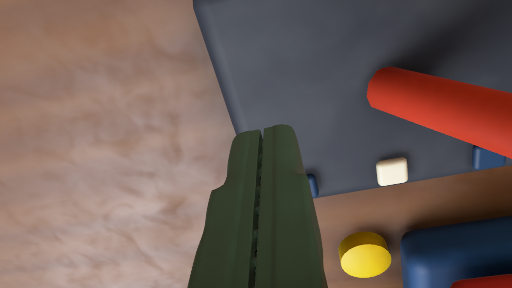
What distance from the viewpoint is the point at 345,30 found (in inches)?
6.83

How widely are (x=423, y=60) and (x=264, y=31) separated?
84 mm

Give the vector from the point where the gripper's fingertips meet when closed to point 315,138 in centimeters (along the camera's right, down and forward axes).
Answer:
(3.0, 0.3, 6.1)

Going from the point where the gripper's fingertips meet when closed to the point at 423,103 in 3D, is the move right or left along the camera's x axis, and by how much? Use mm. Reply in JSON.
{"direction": "right", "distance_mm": 69}

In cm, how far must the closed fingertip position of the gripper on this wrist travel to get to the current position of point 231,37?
6.1

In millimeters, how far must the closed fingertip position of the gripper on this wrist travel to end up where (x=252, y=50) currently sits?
56

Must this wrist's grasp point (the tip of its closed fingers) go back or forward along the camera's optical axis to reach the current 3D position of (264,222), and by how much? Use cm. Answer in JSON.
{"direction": "back", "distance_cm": 6.4}

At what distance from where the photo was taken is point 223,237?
0.080 meters

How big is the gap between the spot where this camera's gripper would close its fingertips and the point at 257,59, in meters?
0.054

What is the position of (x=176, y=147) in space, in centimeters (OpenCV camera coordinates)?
(-6.3, 0.3, 27.5)

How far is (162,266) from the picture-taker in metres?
0.350

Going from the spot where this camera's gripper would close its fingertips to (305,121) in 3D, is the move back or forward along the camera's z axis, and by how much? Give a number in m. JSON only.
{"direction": "forward", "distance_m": 0.055}

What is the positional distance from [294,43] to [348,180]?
0.095 metres

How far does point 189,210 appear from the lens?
0.309 m

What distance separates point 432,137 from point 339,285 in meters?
0.210

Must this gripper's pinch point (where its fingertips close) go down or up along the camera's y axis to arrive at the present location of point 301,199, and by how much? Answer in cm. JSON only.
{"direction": "down", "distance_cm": 2.0}

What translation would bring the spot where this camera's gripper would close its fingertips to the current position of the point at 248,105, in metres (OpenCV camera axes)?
(-0.010, -0.016, 0.052)

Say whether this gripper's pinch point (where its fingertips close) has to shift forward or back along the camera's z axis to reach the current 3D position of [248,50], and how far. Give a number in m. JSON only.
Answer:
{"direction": "forward", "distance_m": 0.035}

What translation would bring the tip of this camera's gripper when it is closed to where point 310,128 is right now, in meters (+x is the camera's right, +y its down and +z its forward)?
(0.026, -0.003, 0.057)

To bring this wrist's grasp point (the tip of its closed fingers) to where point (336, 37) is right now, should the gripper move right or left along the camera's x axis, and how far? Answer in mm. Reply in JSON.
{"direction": "right", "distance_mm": 35}
